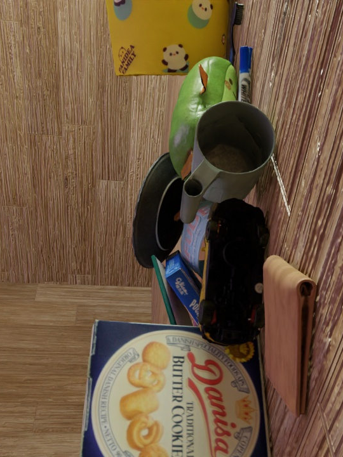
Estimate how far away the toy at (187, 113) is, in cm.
80.6
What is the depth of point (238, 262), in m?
0.595
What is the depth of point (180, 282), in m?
0.806
